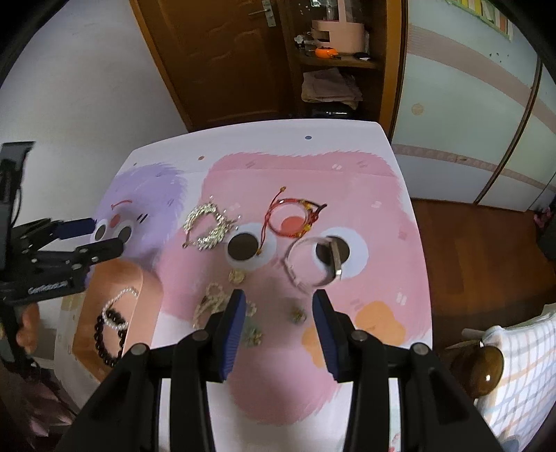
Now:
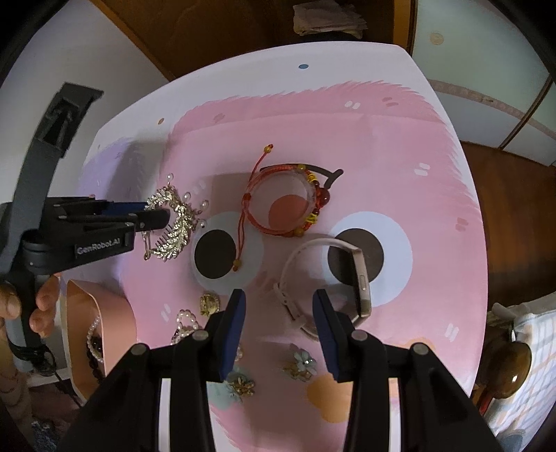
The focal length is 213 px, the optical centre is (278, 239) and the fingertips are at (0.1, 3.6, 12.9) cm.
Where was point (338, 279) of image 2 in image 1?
[322, 261]
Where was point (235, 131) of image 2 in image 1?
[261, 175]
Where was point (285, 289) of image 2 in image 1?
[289, 266]
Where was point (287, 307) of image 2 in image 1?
[290, 276]
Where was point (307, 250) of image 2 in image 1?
[303, 245]
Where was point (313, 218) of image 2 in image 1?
[308, 228]
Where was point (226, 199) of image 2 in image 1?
[254, 215]
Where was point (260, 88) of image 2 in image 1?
[278, 149]
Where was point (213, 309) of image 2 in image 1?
[238, 279]
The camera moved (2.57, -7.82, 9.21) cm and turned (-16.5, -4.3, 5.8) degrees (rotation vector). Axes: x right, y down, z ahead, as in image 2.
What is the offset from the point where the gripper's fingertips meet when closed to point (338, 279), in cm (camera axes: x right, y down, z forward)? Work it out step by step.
In image 1: (322, 261)
Lens distortion: small
Without the rotation = (322, 261) rotated by (16.5, 4.3, -5.8) degrees = (339, 193)
Parallax in y = 193 - 279 = -86 px
Pixels from centre = 193 - 239 = -46 px
Depth = (focal length * move down - pixels from centre * move ahead) / parallax = (213 * (-7.82) - (-46) * 9.21) / (-86) = (-1665.66 - (-423.66)) / (-86) = -1242 / (-86) = 14.4 cm
Right of the camera = (x - centre x) * depth / focal length = (338 - 278) * 14.4 / 213 = 4.1 cm
Down from the camera = (y - centre y) * depth / focal length = (279 - 239) * 14.4 / 213 = 2.7 cm
Offset = (right, down, depth) - fingertips = (4.1, 2.7, 14.4) - (0.1, 3.6, 12.9) = (4.0, -0.9, 1.5) cm
Between the fingers? no
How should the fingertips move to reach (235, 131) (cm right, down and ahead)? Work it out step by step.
In image 1: (261, 175)
Lens distortion: too large to triangulate
Depth ≈ 19.8 cm
Right of the camera ≈ -4.5 cm
Down from the camera ≈ -11.2 cm
Offset = (right, down, depth) - fingertips = (-4.5, -11.2, 19.8) - (0.1, 3.6, 12.9) = (-4.6, -14.8, 6.9) cm
Between the fingers? no
